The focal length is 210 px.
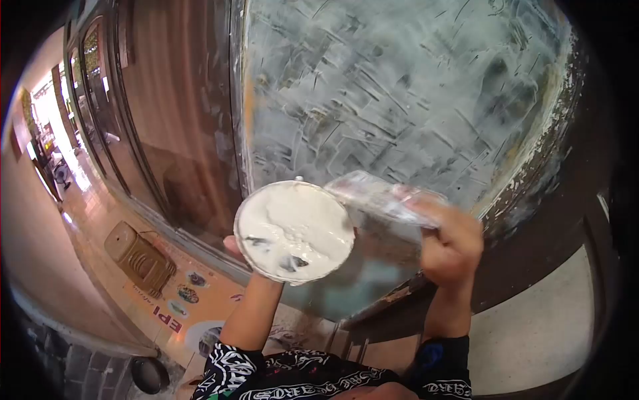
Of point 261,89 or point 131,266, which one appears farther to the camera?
point 131,266

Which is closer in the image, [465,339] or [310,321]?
[465,339]

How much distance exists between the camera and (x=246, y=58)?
30.1 centimetres

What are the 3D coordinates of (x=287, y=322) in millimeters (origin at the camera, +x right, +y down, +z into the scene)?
(-180, 896, 1347)

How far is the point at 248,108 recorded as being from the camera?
38.5 centimetres

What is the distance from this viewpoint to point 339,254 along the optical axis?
0.815 feet

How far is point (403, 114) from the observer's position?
291 mm

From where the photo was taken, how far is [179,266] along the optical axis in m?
1.484

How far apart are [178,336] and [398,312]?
1.615 meters

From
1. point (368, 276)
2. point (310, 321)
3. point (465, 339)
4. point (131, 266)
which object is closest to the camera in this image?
point (465, 339)

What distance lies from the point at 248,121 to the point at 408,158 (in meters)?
0.340

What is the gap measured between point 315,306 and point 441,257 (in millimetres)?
1244

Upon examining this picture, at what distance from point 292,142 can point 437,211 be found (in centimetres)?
32.9

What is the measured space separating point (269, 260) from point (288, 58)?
31.9cm

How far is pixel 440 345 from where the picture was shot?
249 millimetres

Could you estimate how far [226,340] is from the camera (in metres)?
0.313

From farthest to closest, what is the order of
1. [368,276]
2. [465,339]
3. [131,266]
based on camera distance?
[131,266] → [368,276] → [465,339]

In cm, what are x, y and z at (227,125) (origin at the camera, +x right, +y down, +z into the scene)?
(-20.7, -19.1, 44.6)

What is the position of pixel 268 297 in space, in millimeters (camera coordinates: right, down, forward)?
(-73, 159, 318)

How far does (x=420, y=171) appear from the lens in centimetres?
35.4

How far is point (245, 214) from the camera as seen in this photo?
0.264 metres

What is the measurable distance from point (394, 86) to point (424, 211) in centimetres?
22.1
